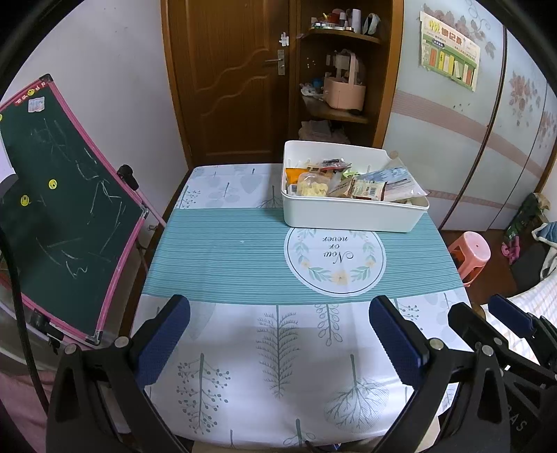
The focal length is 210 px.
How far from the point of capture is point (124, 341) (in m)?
0.062

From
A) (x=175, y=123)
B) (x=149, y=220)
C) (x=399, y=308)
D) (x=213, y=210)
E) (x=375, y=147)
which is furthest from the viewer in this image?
(x=175, y=123)

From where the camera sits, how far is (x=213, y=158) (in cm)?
164.1

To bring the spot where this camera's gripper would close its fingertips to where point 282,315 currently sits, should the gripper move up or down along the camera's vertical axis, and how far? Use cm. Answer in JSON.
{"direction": "down", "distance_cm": 8.9}

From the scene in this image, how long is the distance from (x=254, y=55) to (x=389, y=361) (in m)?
1.604

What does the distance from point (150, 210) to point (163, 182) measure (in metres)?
0.749

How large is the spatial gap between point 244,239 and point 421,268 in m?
0.368

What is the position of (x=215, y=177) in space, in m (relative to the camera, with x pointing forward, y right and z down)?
(0.565, -0.171, -0.163)

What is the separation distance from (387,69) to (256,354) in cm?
101.5

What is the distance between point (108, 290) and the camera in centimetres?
46.5

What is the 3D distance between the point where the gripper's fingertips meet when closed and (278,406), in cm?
21.9

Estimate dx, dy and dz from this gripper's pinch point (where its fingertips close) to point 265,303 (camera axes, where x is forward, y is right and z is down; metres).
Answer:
(0.201, -0.019, 0.073)

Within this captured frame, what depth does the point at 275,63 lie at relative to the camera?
1.067 m

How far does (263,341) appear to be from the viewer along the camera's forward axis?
29.0 centimetres

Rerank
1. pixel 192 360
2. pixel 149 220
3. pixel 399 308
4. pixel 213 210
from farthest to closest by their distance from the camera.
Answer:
pixel 149 220
pixel 213 210
pixel 399 308
pixel 192 360

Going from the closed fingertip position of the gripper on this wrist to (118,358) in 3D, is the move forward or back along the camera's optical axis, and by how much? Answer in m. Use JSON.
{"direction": "back", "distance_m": 0.078}

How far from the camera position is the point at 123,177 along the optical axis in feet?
1.861

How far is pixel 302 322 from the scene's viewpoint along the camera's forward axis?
310mm

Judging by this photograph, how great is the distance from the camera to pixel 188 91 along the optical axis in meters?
1.187

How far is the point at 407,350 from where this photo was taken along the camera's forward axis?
0.065 meters

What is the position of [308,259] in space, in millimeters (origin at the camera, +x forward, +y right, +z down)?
(387, 58, 43)

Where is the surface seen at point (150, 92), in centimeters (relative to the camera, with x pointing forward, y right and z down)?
(93.1, -78.4, -89.4)

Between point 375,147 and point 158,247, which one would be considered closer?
point 158,247

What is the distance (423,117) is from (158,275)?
1188 millimetres

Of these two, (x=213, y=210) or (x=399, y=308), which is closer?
(x=399, y=308)

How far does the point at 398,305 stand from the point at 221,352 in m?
0.301
